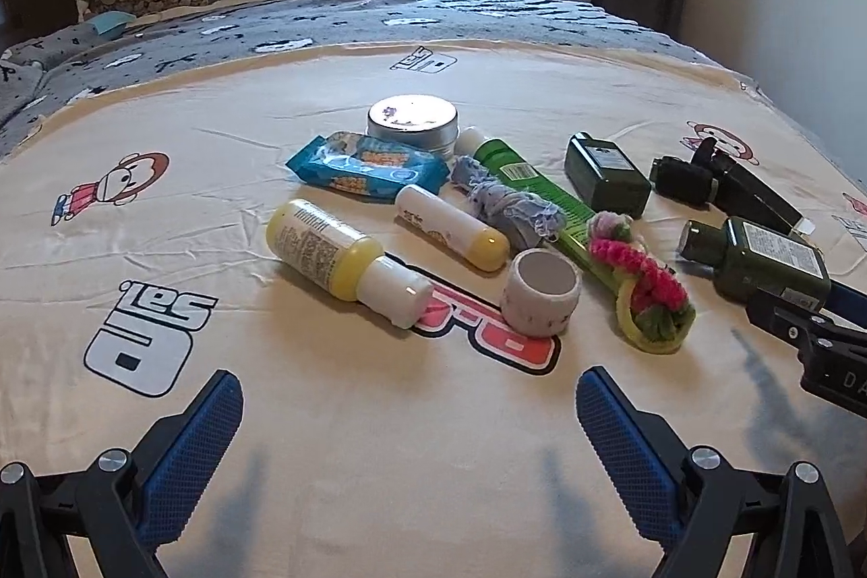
Compared with 3 inches, is the yellow bottle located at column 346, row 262 narrower?
Answer: Yes.
Horizontal position check: is the yellow bottle right or left of the tape roll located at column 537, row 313 in the image?
Answer: Left.
If the gripper fingers can only open to 0.7 inches, is the tape roll narrow enough to fit between them?
Answer: No.
